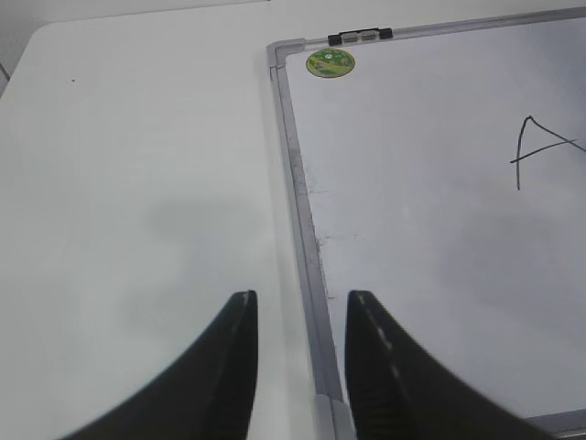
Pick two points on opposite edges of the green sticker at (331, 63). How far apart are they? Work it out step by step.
Physical size: about 5.4 cm
Opposite edges: (307, 63), (354, 63)
Apparent size = 354 - 307 = 47 px
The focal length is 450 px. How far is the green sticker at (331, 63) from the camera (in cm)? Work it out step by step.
Distance = focal length * physical size / apparent size = 450 * 5.4 / 47 = 51.7 cm
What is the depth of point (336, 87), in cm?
48.7
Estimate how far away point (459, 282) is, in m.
0.336
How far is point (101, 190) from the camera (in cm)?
41.5
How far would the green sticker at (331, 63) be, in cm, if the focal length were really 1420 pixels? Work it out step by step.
Distance = focal length * physical size / apparent size = 1420 * 5.4 / 47 = 163.1 cm
